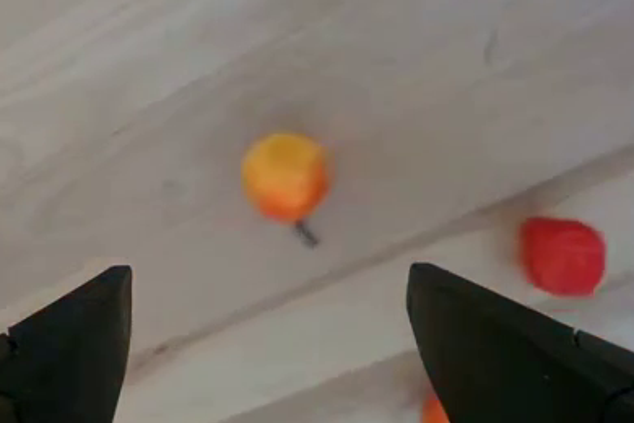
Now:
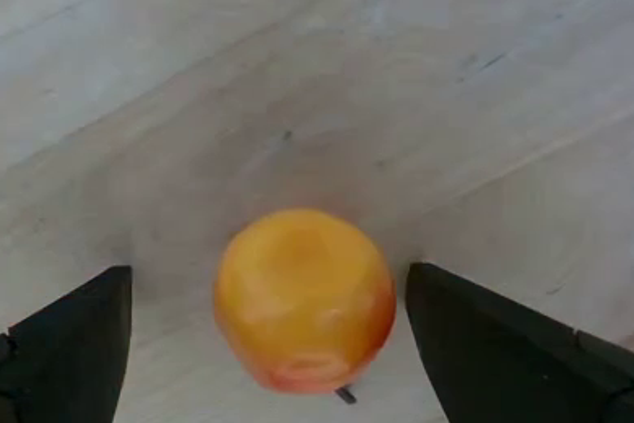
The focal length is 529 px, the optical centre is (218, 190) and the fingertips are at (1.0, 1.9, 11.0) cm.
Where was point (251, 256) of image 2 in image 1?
[258, 157]
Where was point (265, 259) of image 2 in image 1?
[265, 158]
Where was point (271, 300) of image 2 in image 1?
[268, 176]
